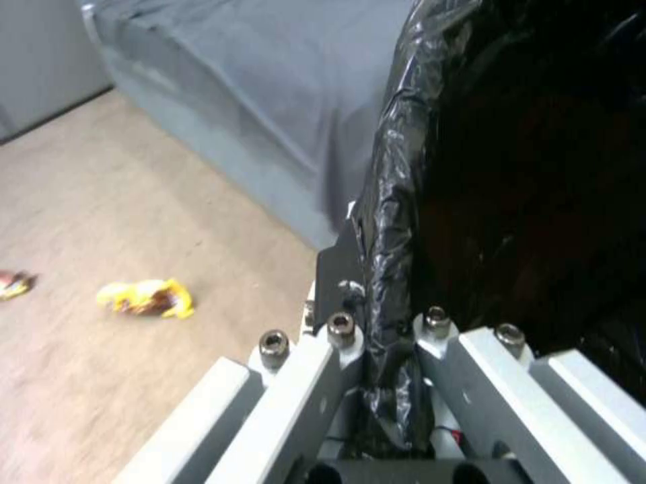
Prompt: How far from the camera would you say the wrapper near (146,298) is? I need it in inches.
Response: Roughly 24.5 in from the viewpoint.

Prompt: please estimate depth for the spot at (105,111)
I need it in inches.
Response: It's 50.5 in away.

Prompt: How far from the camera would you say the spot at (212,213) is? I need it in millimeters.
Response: It's roughly 792 mm from the lens.

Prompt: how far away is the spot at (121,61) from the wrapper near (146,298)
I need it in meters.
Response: 0.531 m

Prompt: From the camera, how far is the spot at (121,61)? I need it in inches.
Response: I'd estimate 33.8 in.

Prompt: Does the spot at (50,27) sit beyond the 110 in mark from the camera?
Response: No

